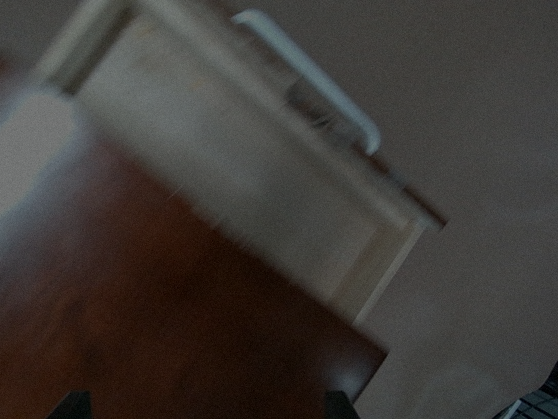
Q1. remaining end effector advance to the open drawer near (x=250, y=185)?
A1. about 203 millimeters

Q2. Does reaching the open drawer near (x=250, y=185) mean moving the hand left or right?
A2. right

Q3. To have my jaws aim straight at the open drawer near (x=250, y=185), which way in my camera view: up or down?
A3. up

